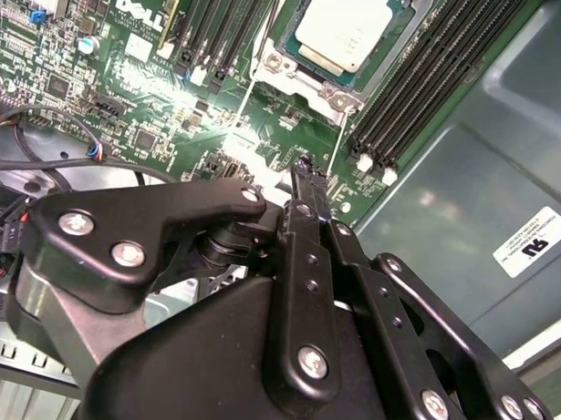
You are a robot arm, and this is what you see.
[request] How far are the spot at pixel (x=336, y=337) and the spot at pixel (x=412, y=205) from each other, in inches?
[reply] That's roughly 7.0 inches.
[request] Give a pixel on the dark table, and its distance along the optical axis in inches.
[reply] I can't tell, because I don't see any dark table.
[request] Calculate the distance from the spot at pixel (x=485, y=325) to the spot at pixel (x=345, y=189). (in inches)
[reply] Straight line: 5.3 inches.
[request] Which of the two, the silver-grey cpu or the spot at pixel (x=288, y=128), is further from the camera?
[reply] Looks like the spot at pixel (x=288, y=128).
